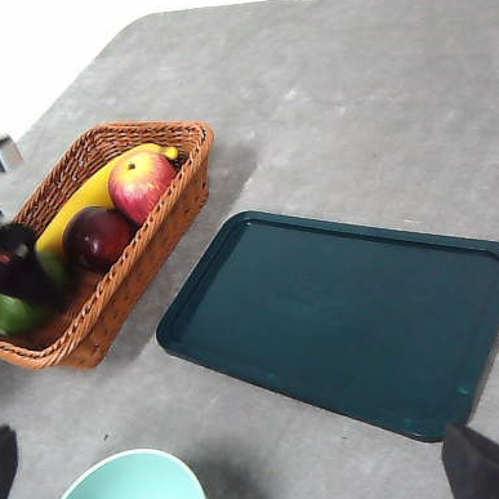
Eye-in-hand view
how far do I still have to push forward to be even with the dark green tray seen at (343,319)
A rough figure will do. Answer: about 31 cm
Test item: indicate whether the dark green tray seen at (343,319) is located left or right of the gripper. Answer: right
